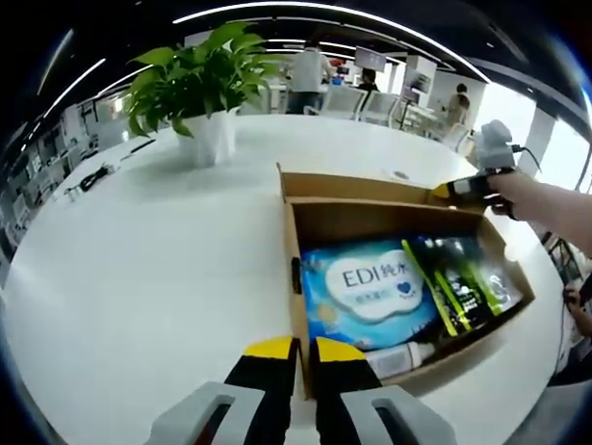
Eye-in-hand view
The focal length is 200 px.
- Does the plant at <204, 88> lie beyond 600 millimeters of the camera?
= no
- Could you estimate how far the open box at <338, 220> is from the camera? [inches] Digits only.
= 7.6
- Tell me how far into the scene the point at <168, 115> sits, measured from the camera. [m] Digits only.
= 0.312
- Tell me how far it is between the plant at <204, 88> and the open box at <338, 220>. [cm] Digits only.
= 35.2
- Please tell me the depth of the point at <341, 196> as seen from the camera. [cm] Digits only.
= 34.3
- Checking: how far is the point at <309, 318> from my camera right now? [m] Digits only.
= 0.157
